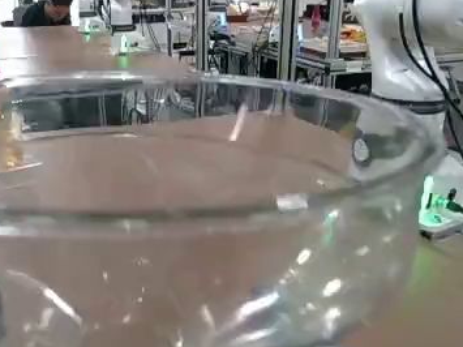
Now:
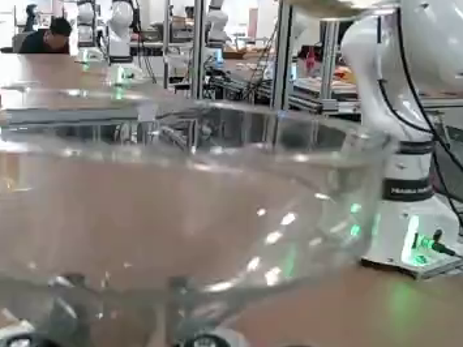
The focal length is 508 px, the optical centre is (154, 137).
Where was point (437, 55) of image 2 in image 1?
[451, 10]
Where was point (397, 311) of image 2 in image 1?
[412, 272]
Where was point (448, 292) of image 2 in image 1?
out of view
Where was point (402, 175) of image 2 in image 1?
hidden
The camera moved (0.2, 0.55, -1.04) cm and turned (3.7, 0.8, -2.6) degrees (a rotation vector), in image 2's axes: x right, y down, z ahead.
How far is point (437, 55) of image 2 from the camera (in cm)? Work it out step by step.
Same point in image 1: (451, 10)
Lens distortion: small
Corrected for the turn = (451, 10) rotated by (-3.7, -0.8, 2.6) degrees = (442, 58)
Shift in x = 442 - 437 = 5 px, too small to triangulate
Depth ≈ 67.7 cm
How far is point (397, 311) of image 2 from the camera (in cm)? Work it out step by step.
Same point in image 1: (412, 272)
Lens distortion: small
Corrected for the turn = (412, 272) rotated by (-3.7, -0.8, 2.6) degrees = (401, 318)
Shift in y = 318 - 311 = 7 px, too small to triangulate
Depth ≈ 68.2 cm
